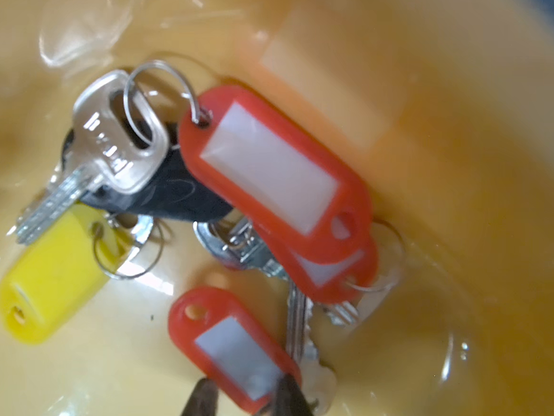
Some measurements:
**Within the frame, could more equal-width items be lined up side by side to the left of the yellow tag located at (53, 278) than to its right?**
No

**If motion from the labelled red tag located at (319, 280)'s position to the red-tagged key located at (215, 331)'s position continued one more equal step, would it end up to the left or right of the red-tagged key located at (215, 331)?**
Left

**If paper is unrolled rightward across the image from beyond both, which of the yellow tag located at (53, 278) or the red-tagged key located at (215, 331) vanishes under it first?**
The yellow tag

